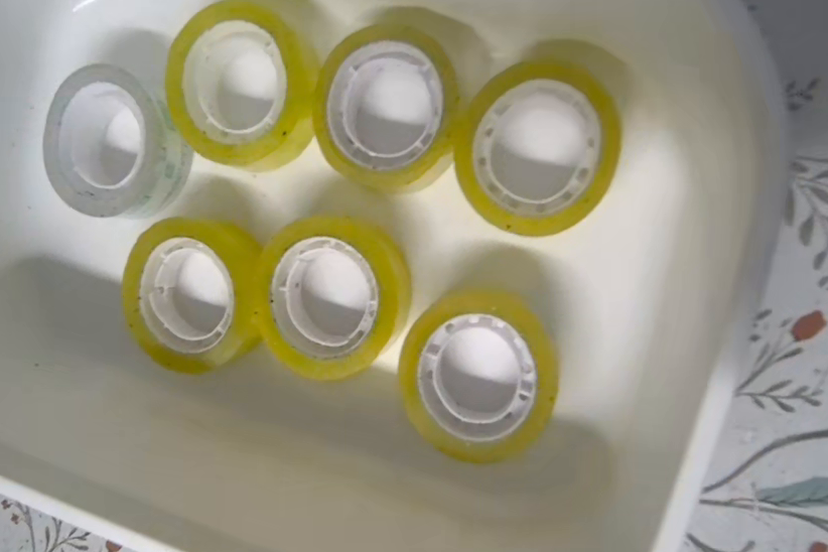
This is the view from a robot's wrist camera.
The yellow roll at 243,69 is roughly 49mm across.
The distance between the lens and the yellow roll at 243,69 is 230mm.
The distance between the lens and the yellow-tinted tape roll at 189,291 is 242mm.
